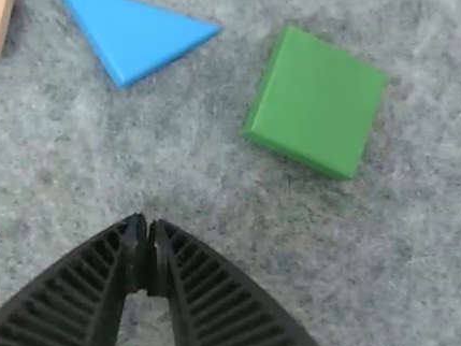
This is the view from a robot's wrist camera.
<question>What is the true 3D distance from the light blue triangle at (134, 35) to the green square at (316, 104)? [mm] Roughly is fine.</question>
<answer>around 57 mm</answer>
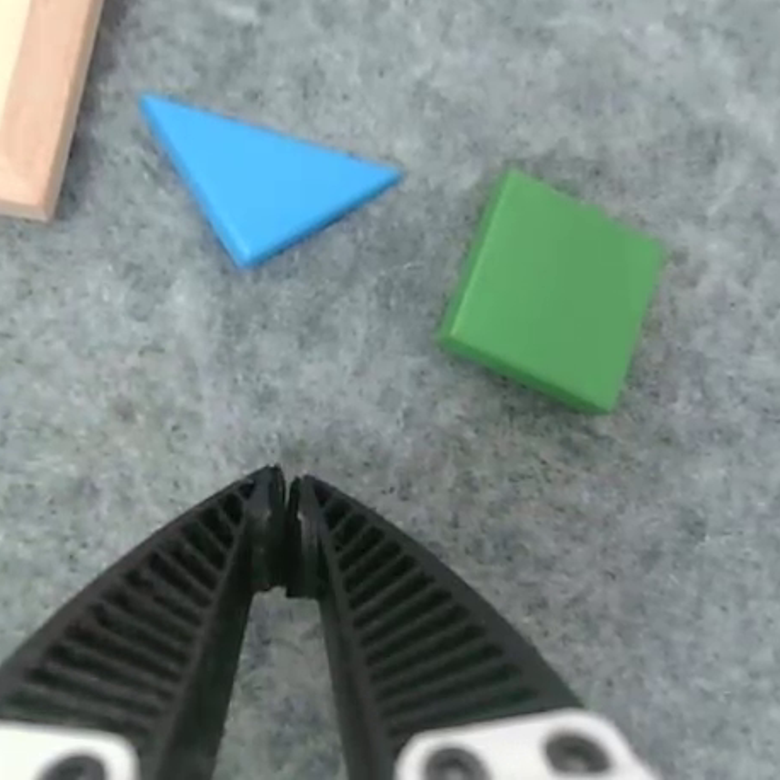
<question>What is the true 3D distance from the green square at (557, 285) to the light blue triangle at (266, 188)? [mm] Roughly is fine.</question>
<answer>around 57 mm</answer>
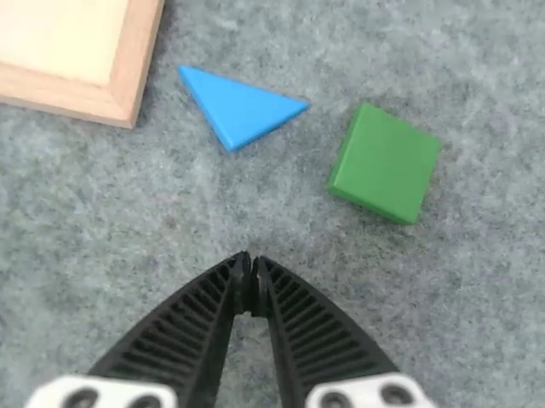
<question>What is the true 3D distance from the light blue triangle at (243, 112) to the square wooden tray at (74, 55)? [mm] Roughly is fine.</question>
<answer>around 61 mm</answer>
